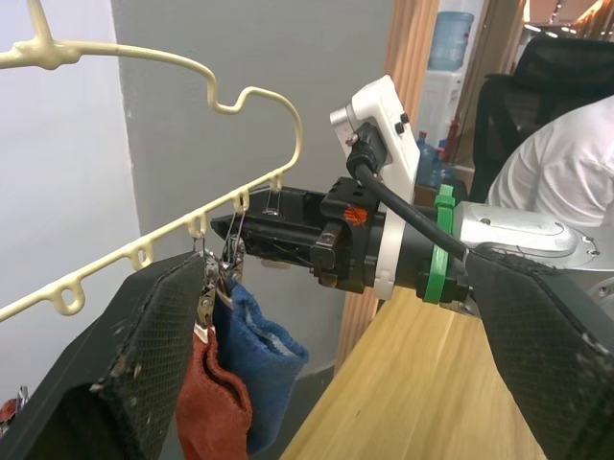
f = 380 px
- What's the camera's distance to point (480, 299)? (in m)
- 0.099m
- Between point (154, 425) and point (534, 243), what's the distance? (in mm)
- 194mm
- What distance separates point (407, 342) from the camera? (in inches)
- 18.6in
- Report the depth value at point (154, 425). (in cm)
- 6.9cm
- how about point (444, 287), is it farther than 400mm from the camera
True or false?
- False
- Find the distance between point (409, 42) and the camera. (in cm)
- 41.4cm
